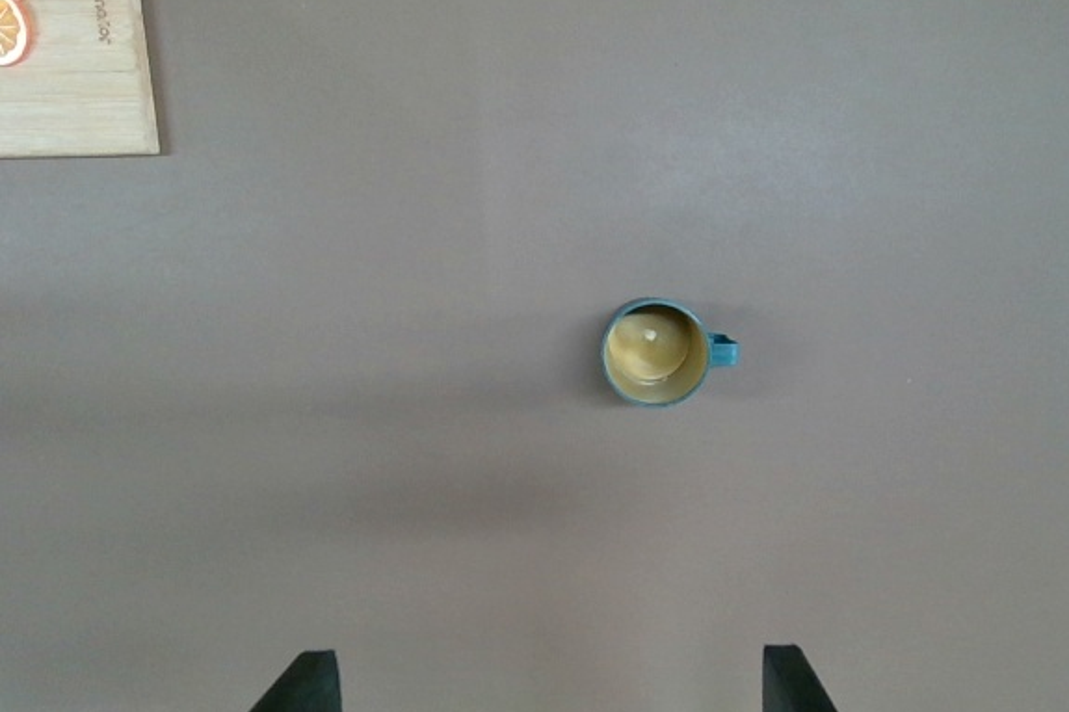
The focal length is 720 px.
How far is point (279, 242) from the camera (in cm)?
63.7
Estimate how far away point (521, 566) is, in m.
0.692
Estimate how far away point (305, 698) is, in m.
0.133
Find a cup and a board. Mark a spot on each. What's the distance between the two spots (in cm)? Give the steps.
Cup: at (659, 350), depth ≈ 64.2 cm
Board: at (77, 97), depth ≈ 61.3 cm
Offset in the image plane ≈ 54.7 cm
Depth offset = 64.2 − 61.3 = 2.9 cm
Total distance = √(offset in the image plane² + depth offset²) = √(54.7² + 2.9²) = 54.8 cm
